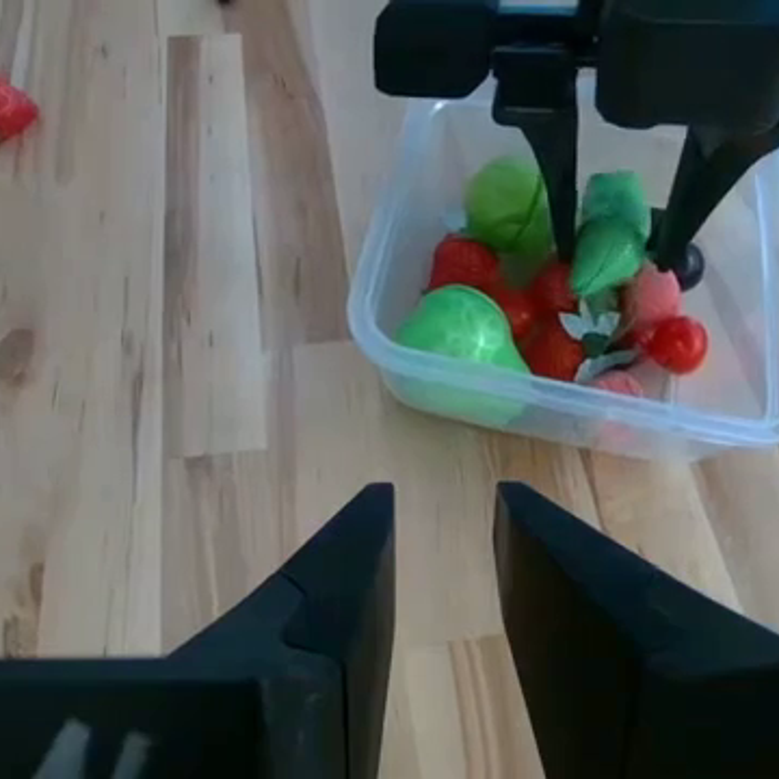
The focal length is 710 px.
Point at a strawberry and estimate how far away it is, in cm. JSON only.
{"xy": [464, 258], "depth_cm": 32.0}
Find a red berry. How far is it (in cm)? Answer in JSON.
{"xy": [674, 342], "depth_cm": 30.7}
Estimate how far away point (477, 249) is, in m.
0.32
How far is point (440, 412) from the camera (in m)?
0.30
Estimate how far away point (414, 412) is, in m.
0.30
